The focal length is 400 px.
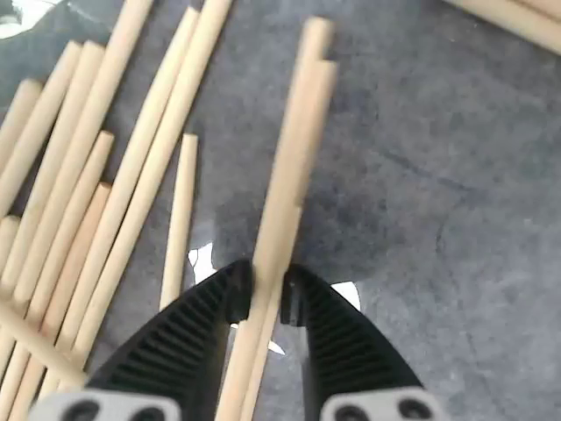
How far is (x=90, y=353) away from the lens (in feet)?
0.47

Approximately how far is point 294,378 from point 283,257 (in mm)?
44

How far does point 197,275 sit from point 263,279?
2.2 cm

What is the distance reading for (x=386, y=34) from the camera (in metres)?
0.10

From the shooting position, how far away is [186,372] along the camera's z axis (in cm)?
8.6

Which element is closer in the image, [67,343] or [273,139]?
[273,139]

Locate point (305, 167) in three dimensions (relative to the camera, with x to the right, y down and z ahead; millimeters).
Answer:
(8, -11, 111)

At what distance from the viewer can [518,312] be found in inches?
4.55

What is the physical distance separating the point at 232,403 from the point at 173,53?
0.11 metres

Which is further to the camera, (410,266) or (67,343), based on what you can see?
(67,343)

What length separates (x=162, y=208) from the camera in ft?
0.40

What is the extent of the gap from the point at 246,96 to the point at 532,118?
0.07m

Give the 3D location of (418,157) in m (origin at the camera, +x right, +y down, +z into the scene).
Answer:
(0.038, -0.013, 0.106)

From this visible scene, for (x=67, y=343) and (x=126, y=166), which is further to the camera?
(x=67, y=343)

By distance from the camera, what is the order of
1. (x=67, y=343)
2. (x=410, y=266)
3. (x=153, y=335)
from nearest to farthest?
(x=153, y=335), (x=410, y=266), (x=67, y=343)

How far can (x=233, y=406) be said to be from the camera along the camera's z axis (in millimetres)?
139

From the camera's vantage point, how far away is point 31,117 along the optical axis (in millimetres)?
116

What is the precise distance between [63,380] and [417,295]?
0.409ft

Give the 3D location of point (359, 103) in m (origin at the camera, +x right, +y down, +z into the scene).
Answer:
(0.022, -0.027, 0.104)

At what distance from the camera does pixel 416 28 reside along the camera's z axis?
3.83 inches

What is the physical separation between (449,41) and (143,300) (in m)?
0.12

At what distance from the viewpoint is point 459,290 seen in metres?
0.12

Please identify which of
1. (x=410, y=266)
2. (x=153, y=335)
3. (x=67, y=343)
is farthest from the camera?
(x=67, y=343)
